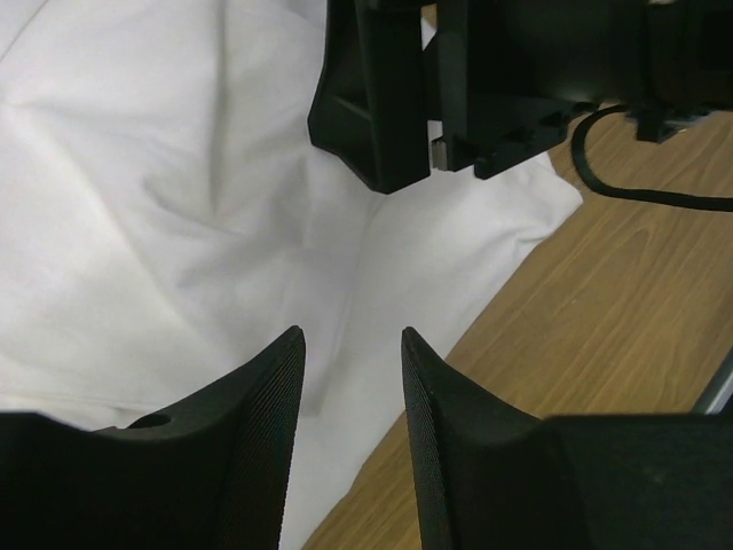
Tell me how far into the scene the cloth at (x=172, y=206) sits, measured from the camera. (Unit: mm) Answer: 181 mm
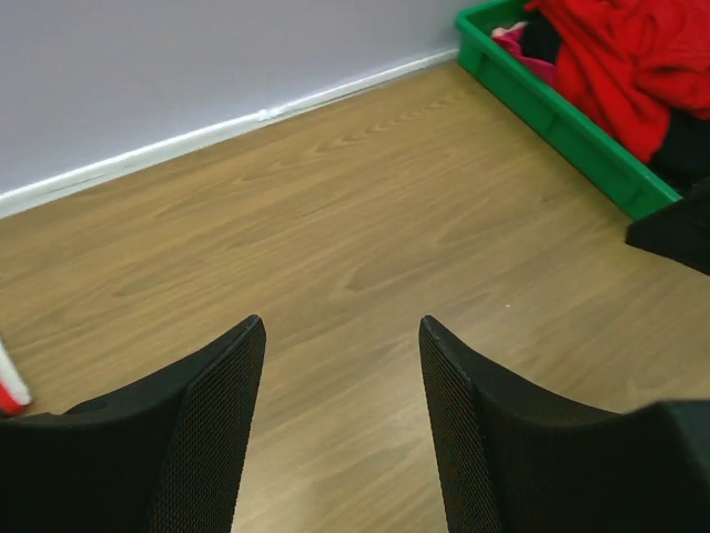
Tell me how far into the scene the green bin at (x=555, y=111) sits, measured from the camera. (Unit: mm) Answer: 474 mm
